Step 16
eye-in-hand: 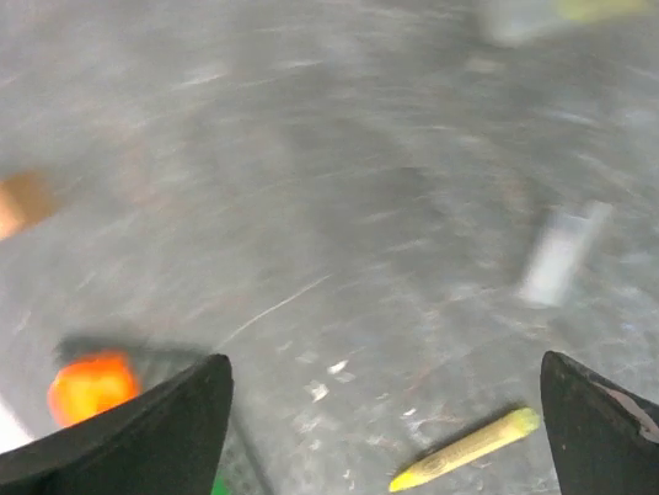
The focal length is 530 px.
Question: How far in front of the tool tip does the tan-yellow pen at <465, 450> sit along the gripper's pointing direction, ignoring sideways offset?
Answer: 0.023 m more.

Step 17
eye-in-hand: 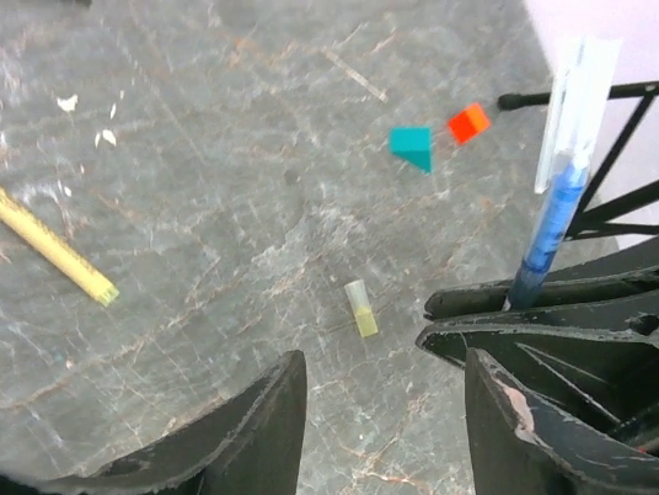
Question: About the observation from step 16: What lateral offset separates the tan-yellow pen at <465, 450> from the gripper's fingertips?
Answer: Roughly 0.037 m to the right.

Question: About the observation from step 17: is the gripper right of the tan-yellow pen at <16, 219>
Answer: Yep.

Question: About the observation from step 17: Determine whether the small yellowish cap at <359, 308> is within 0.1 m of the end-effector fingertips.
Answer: Nope.

